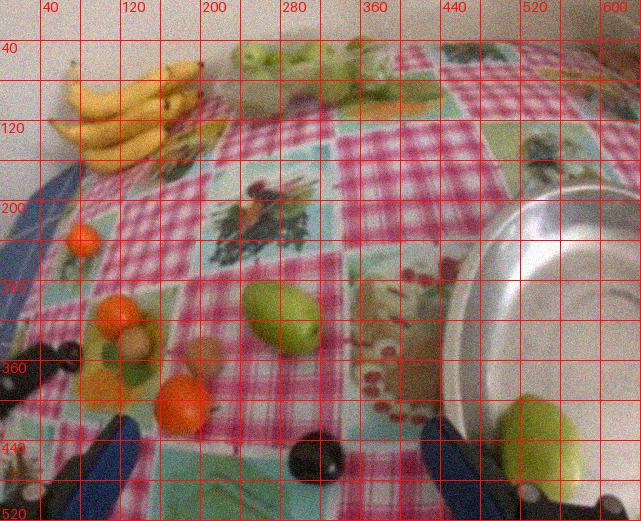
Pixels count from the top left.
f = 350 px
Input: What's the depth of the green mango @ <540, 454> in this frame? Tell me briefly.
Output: The scene depth at the green mango @ <540, 454> is 105 mm.
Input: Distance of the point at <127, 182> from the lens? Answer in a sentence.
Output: Along the camera's viewing axis, the point at <127, 182> is 387 mm out.
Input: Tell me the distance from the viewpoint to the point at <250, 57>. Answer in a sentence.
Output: The range from the camera to the point at <250, 57> is 352 mm.
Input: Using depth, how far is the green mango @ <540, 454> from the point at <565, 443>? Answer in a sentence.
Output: The distance from the green mango @ <540, 454> to the point at <565, 443> is 13 mm.
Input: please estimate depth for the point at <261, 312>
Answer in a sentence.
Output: Along the camera's viewing axis, the point at <261, 312> is 183 mm out.
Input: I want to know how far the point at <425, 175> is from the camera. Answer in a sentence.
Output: From where the picture was taken, the point at <425, 175> is about 248 mm away.
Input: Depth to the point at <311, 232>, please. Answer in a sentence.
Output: Measured from the camera, the point at <311, 232> is 246 mm away.
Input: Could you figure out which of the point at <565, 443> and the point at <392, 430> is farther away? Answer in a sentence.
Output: Between the point at <392, 430> and the point at <565, 443>, the one that lies farther from the camera is the point at <392, 430>.
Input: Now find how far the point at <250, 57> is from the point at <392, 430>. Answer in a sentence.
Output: Taking depth into account, the point at <392, 430> and the point at <250, 57> are 395 mm apart.
